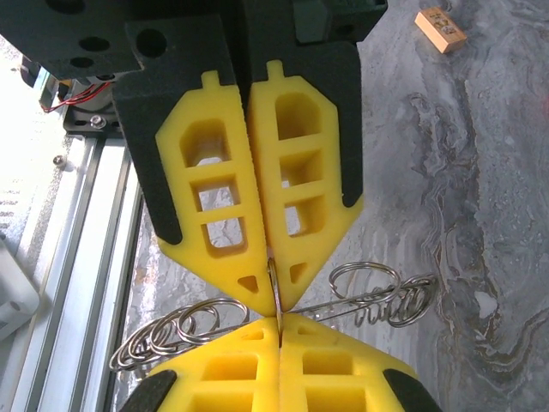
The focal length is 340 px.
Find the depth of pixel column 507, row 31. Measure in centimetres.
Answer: 41.7
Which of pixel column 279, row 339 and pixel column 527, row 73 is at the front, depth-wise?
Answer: pixel column 279, row 339
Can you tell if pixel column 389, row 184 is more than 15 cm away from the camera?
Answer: yes
